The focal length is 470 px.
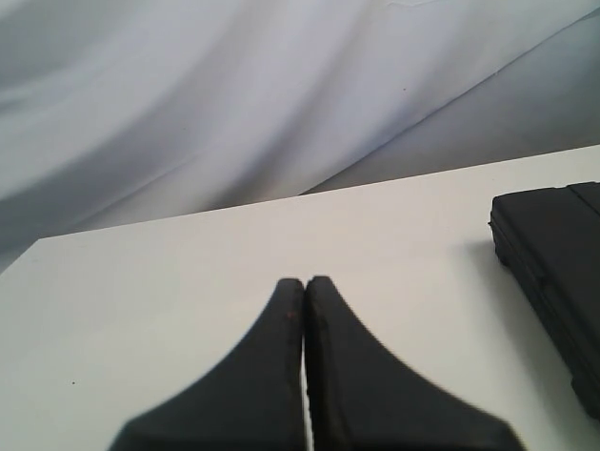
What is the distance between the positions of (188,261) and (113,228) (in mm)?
213

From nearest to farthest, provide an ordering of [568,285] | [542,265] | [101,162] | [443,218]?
[568,285], [542,265], [443,218], [101,162]

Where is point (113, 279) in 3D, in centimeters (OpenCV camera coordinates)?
(-23.9, 6.9, 60.9)

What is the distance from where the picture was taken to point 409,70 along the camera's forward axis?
2.900 ft

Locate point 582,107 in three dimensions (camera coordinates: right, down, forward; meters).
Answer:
(0.558, -0.234, 0.927)

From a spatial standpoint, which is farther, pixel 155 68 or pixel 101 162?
pixel 101 162

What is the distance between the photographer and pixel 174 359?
0.452 metres

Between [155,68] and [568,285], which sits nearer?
[568,285]

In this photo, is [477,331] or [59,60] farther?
[59,60]

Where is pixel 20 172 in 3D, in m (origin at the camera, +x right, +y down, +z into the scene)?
(-0.565, -0.108, 0.954)

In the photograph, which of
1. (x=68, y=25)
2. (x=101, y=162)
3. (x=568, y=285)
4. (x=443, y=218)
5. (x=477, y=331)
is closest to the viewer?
(x=568, y=285)

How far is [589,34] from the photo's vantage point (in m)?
0.863

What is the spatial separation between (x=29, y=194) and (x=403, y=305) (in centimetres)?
84.9

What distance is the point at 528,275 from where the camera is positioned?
1.284ft

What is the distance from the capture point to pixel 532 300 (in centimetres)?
39.1

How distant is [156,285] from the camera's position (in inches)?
22.63

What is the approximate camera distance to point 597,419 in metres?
0.302

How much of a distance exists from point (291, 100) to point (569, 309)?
67.6 cm

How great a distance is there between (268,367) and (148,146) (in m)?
0.932

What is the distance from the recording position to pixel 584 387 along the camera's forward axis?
0.310 metres

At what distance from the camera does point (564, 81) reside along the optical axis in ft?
2.965

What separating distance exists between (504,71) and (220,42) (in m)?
0.544

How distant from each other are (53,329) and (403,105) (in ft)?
2.308
